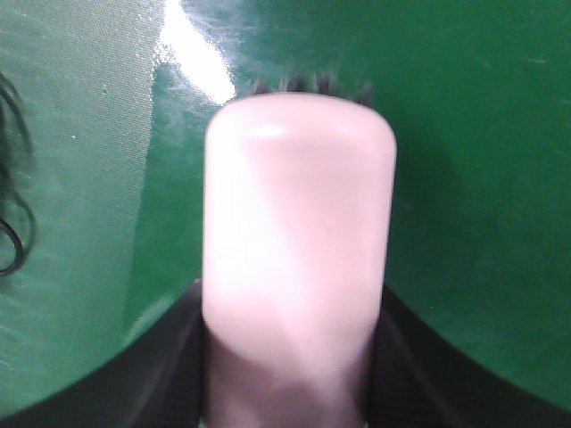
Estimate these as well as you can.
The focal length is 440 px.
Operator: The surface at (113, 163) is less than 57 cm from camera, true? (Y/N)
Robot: Y
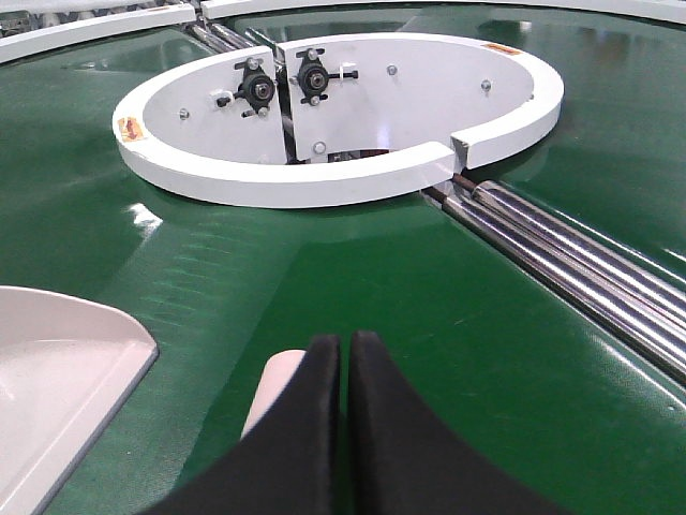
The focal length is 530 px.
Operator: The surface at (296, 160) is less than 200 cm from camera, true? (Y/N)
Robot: Y
